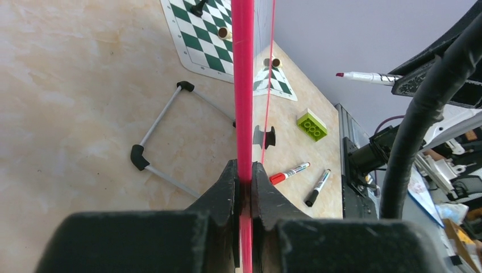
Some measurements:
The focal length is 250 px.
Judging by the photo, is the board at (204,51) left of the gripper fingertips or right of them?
left
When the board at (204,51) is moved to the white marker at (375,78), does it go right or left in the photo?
right
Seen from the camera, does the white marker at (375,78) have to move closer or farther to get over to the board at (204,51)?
farther
